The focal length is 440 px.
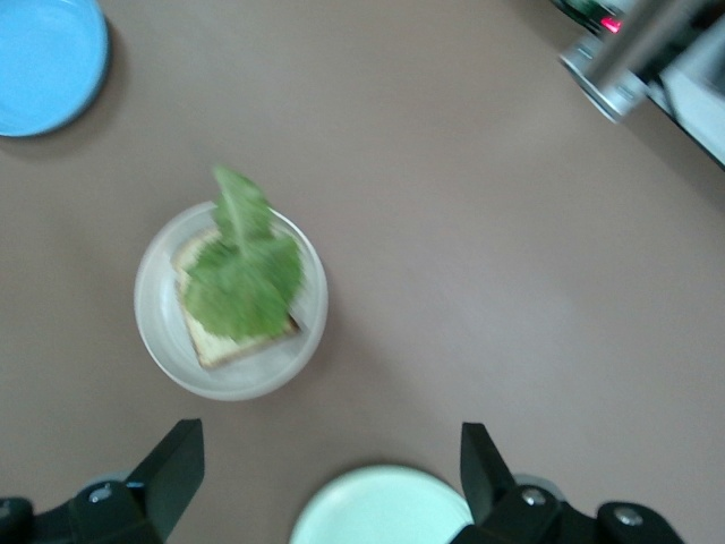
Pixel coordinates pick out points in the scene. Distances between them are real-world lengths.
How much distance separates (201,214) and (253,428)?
22.9 centimetres

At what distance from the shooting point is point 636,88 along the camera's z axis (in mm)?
443

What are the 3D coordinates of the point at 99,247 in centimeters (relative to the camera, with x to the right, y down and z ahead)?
(-29.7, -2.9, 48.6)

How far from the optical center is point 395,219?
1.511 ft

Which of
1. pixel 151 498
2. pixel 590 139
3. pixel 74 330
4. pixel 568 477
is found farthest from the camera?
pixel 74 330

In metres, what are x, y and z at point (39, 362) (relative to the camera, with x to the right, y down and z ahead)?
(-0.361, 0.098, 0.480)

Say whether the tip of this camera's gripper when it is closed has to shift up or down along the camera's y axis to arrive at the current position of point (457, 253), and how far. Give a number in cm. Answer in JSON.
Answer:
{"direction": "up", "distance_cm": 8.1}

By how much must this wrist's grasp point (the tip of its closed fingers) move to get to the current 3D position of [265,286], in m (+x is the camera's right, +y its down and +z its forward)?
(-0.087, -0.048, 0.267)

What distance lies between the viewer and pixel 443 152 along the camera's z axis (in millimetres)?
463

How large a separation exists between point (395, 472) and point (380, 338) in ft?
0.419

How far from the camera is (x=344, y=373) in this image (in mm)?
450

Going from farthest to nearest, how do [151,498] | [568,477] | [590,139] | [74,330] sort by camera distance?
[74,330] > [590,139] > [568,477] > [151,498]

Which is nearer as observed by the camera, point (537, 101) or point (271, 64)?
point (537, 101)

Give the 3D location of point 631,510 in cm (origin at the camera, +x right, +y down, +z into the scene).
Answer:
(5.9, 5.2, 9.6)

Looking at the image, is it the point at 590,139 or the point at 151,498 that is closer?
the point at 151,498

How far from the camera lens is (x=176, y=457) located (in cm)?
12.8

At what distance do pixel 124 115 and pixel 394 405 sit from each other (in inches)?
17.44

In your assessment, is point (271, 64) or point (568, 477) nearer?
point (568, 477)

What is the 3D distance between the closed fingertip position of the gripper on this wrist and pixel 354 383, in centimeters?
28.9

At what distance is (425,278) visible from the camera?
452 millimetres

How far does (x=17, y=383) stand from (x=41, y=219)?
0.185 meters

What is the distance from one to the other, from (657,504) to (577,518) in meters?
0.415

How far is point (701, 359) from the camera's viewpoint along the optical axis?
421 millimetres

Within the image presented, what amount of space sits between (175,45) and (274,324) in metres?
0.345

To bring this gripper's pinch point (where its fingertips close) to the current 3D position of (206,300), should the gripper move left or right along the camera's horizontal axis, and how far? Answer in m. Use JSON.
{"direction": "left", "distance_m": 0.141}

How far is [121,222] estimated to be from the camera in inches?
19.16

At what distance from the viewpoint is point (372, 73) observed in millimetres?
478
